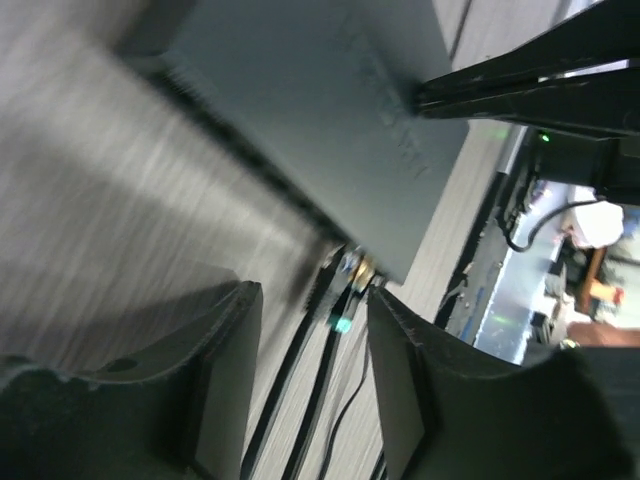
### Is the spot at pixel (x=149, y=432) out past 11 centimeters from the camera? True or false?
False

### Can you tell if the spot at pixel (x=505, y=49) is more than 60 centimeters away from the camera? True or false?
False

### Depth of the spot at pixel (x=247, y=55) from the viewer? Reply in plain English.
The depth of the spot at pixel (x=247, y=55) is 9.7 centimeters.

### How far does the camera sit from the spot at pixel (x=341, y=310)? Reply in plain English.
Looking through the camera, the spot at pixel (x=341, y=310) is about 17.9 centimeters away.

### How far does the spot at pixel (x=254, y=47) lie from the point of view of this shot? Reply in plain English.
The depth of the spot at pixel (x=254, y=47) is 9.8 centimeters.

